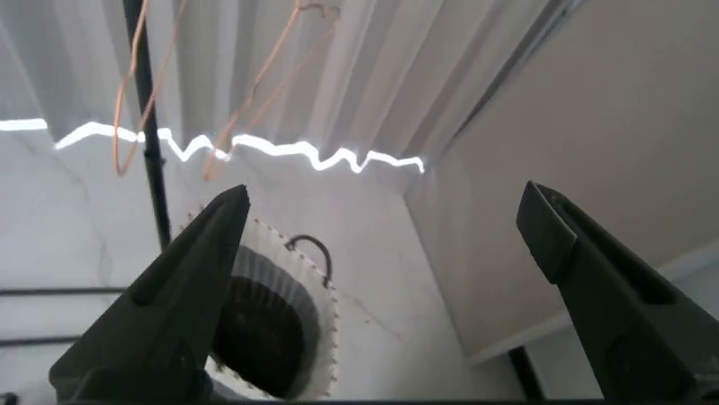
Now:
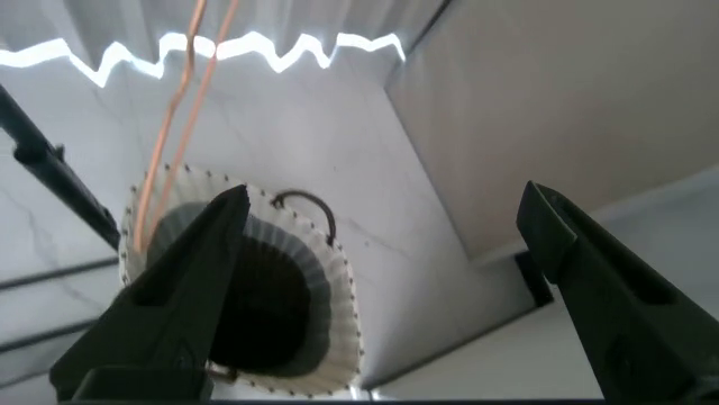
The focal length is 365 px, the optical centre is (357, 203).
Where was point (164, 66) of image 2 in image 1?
[232, 156]
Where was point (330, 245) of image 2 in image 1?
[325, 287]
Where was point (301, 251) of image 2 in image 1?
[303, 300]
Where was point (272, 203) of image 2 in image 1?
[286, 245]
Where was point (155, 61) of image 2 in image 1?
[227, 151]
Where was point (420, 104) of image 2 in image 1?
[431, 210]
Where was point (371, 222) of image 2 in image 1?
[374, 303]
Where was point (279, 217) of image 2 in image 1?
[290, 261]
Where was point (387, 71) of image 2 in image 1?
[407, 185]
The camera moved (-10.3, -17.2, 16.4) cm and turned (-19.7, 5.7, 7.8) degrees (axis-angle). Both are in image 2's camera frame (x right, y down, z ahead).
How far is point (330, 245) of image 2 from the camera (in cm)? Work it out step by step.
Same point in image 1: (325, 287)
Lens distortion: small
Corrected for the turn = (325, 287) rotated by (19.7, -5.7, -7.8) degrees = (292, 166)
Parallax in y = 166 - 245 = -79 px
Pixels from centre = 166 - 203 = -37 px
Depth = (focal length × move down - pixels from centre × move ahead) / parallax = (365 × (-17.2) - (-37) × 16.4) / (-79) = (-6278 - (-606.8)) / (-79) = -5671.2 / (-79) = 71.8 cm
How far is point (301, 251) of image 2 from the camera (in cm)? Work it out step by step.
Same point in image 1: (303, 300)
Lens distortion: small
Corrected for the turn = (303, 300) rotated by (19.7, -5.7, -7.8) degrees = (273, 182)
Parallax in y = 182 - 251 = -69 px
Pixels from centre = 182 - 203 = -21 px
Depth = (focal length × move down - pixels from centre × move ahead) / parallax = (365 × (-17.2) - (-21) × 16.4) / (-69) = (-6278 - (-344.4)) / (-69) = -5933.6 / (-69) = 86.0 cm
